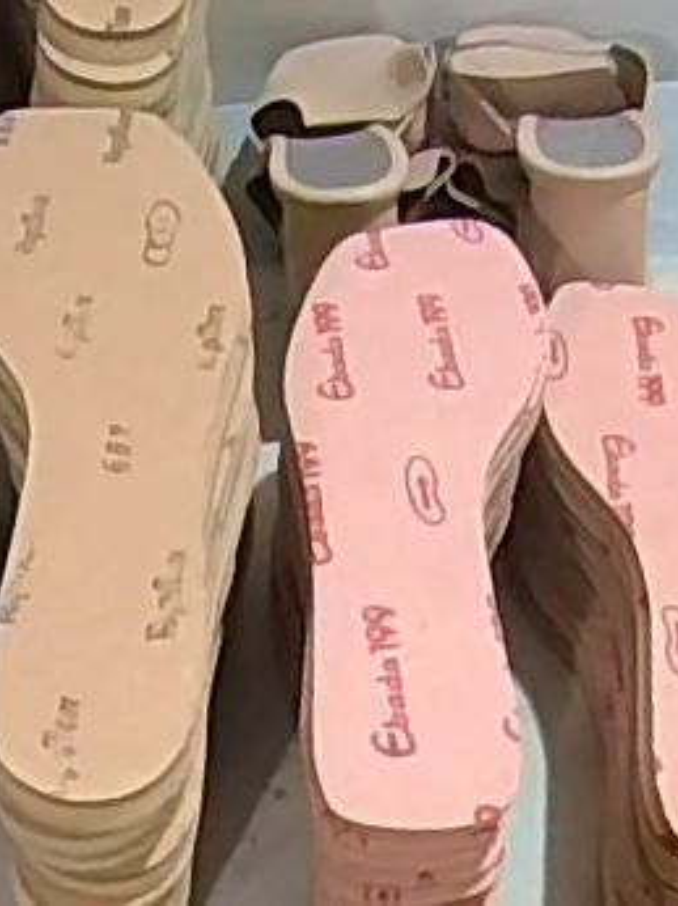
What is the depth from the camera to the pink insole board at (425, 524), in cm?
46.6
